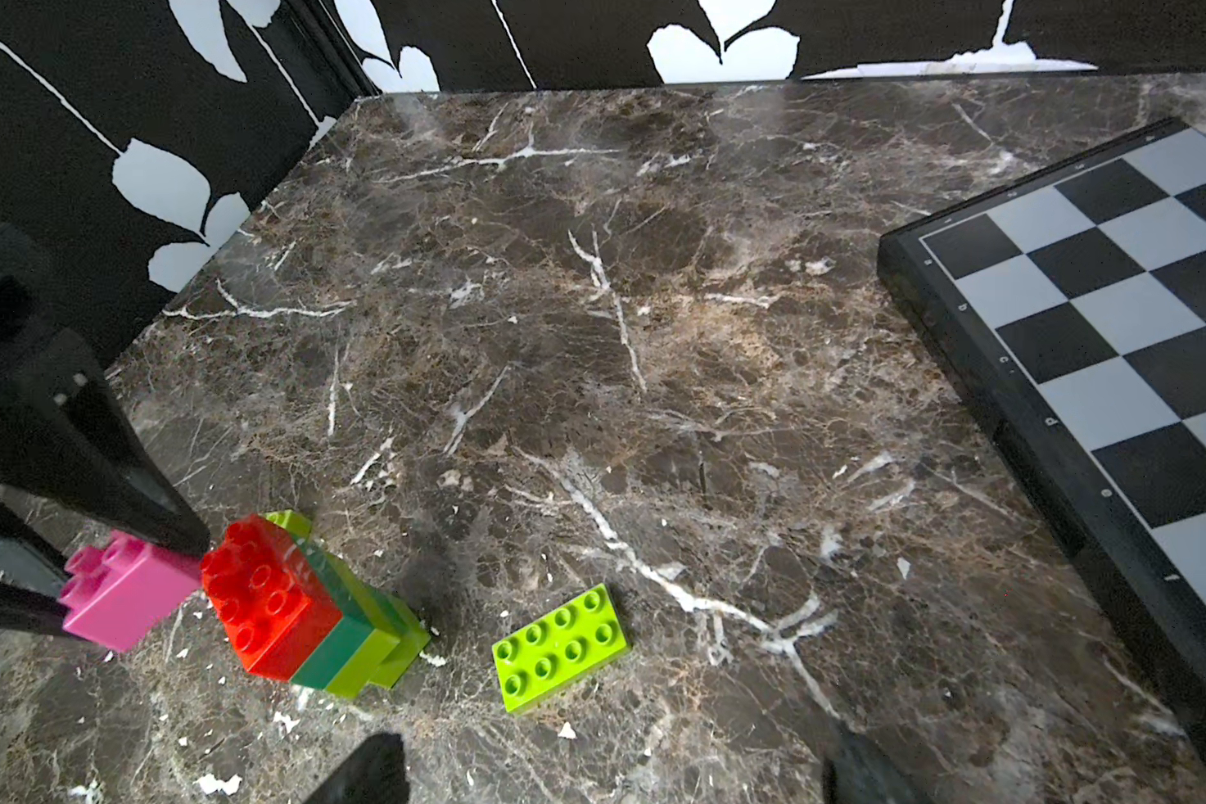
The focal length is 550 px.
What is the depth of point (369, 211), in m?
0.553
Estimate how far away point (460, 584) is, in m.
0.308
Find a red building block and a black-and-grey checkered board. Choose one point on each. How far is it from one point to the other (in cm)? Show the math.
Red building block: at (275, 607), depth ≈ 21.2 cm
Black-and-grey checkered board: at (1192, 311), depth ≈ 22.3 cm
Difference across the image ≈ 38.1 cm
Depth difference = 22.3 − 21.2 = 1.1 cm
Distance = √(difference across the image² + depth difference²) = √(38.1² + 1.1²) = 38.1 cm
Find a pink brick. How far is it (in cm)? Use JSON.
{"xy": [128, 584], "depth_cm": 17.6}
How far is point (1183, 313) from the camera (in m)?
0.223
